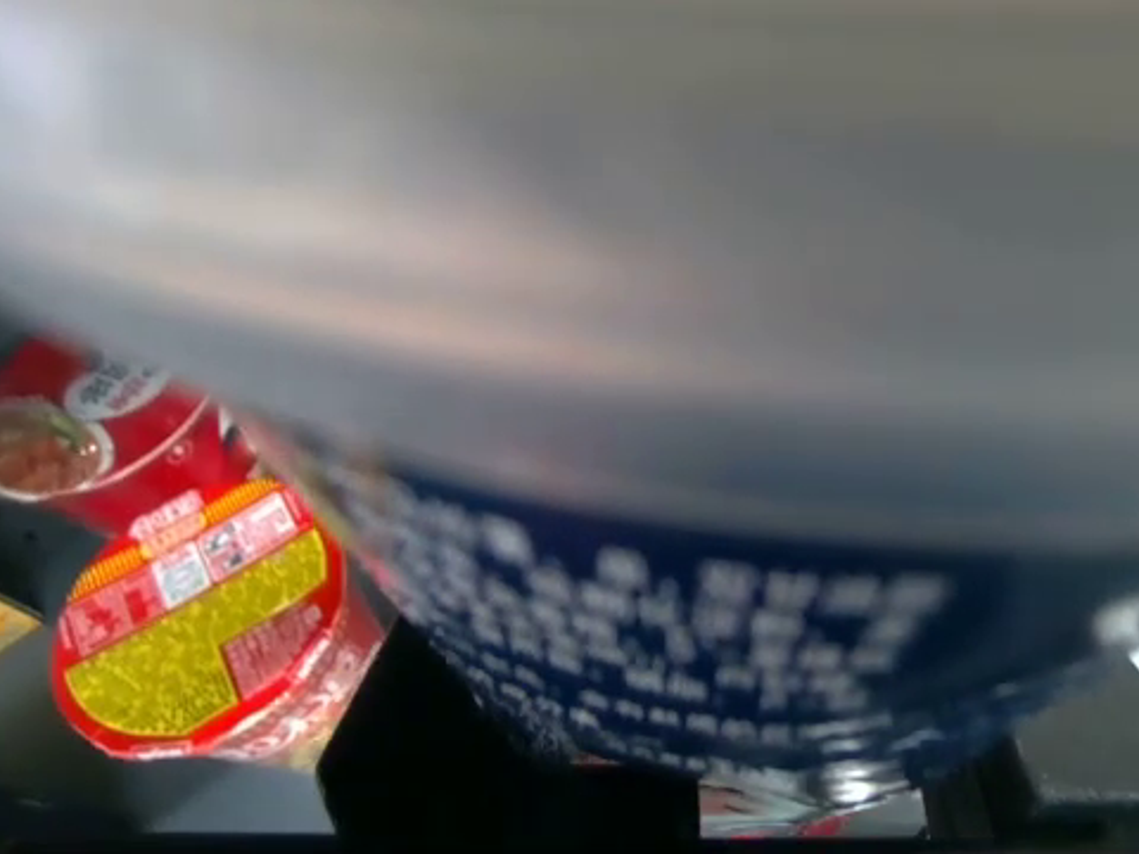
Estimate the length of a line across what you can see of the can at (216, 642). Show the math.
Actual size ≈ 9.0 cm
Edge pixels: (211, 755), (225, 487)
Size in the image = √((225 - 211)² + (755 - 487)²) = 268 px
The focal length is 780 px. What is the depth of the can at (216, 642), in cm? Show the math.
Distance from the camera = focal length × actual size / size in the image = 780 × 9.0 / 268 = 26.2 cm
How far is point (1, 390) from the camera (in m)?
0.30
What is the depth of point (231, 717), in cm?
23.1
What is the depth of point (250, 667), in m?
0.24
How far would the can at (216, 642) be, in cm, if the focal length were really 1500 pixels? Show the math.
Distance from the camera = focal length × actual size / size in the image = 1500 × 9.0 / 268 = 50.4 cm
